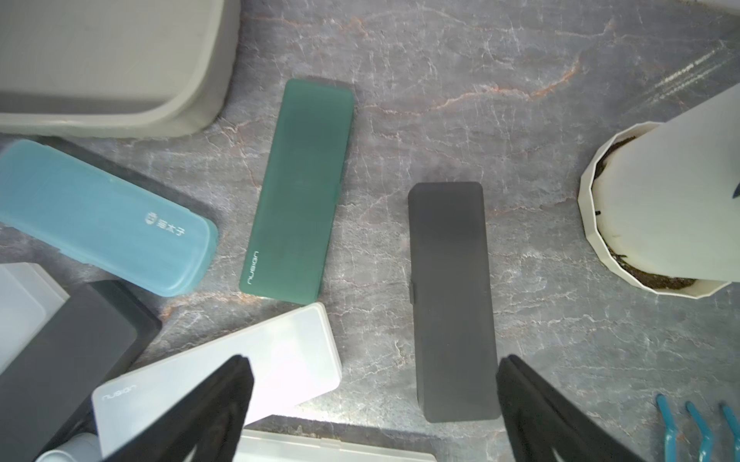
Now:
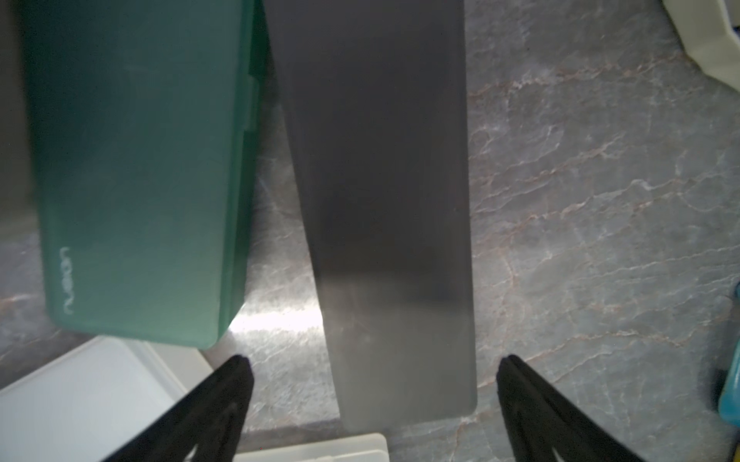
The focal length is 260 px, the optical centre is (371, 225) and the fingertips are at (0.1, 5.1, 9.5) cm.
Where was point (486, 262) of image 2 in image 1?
[507, 341]
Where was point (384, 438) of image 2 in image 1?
[433, 457]
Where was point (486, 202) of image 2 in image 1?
[509, 307]
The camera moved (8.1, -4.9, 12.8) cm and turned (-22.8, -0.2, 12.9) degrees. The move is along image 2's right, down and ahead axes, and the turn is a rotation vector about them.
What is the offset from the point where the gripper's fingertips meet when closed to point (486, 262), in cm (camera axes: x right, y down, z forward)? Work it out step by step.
Same point in image 1: (507, 341)
Lens distortion: small, but non-square pixels can throw off triangulation
Estimated depth ≈ 13.8 cm
Right of the camera ≈ 6.1 cm
Down from the camera ≈ 1.8 cm
Offset = (right, down, depth) - fingertips = (6.1, 1.8, 13.8) - (0.1, 5.1, 9.5) = (6.0, -3.3, 4.3) cm
Between the fingers? no
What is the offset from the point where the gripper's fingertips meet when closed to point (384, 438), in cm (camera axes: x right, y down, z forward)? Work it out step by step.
Same point in image 1: (433, 457)
Lens distortion: small
Corrected for the turn = (433, 457) rotated by (22.8, 0.2, -12.9) degrees = (451, 301)
Shift in y = 301 - 438 = -137 px
Pixels from centre = 301 - 225 = 76 px
Depth = (focal length * move down - pixels from centre * move ahead) / shift = (260 * (-4.9) - 76 * 12.8) / (-137) = (-1274 - 972.8) / (-137) = -2246.8 / (-137) = 16.4 cm
Right of the camera ≈ 0.8 cm
Down from the camera ≈ 12.6 cm
Offset = (right, down, depth) - fingertips = (0.8, 12.6, 16.4) - (0.1, 5.1, 9.5) = (0.7, 7.5, 6.9) cm
Between the fingers? no
